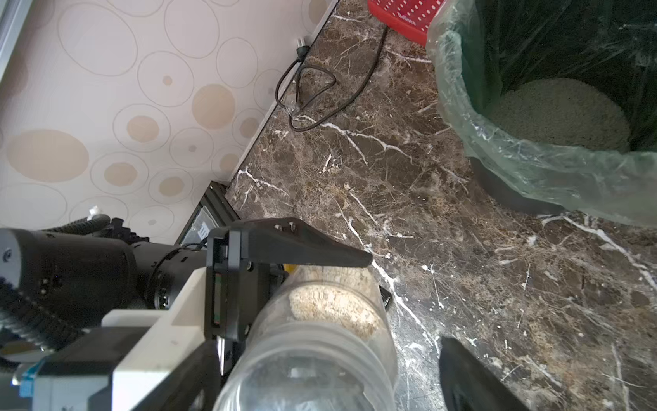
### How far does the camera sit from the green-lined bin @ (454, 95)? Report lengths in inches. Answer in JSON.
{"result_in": 7.7}

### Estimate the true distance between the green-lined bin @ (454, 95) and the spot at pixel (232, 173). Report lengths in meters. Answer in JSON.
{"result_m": 0.691}

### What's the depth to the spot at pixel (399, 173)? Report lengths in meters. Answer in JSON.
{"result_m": 0.471}

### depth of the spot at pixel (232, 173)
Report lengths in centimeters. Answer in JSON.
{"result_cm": 77.2}

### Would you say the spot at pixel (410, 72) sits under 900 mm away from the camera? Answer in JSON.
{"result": true}

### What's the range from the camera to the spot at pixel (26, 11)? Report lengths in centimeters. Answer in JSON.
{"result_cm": 36.6}

